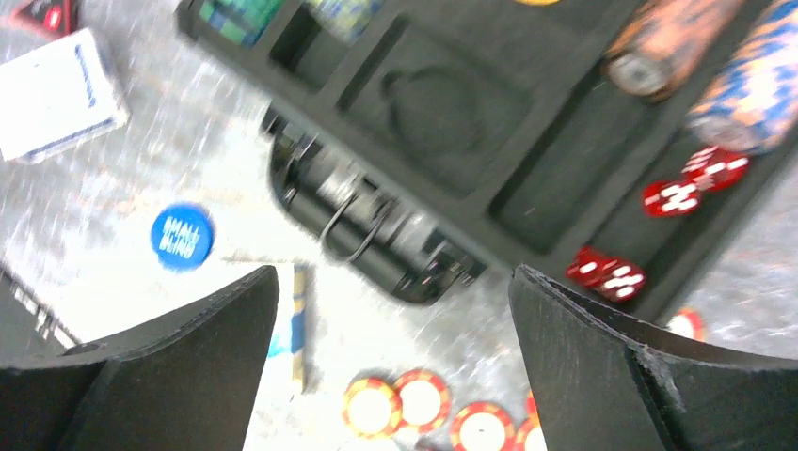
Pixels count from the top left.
i need the depth for the black case at <467, 102> -> 0.238 m
Say whether the black case at <467, 102> is left of the gripper. -> No
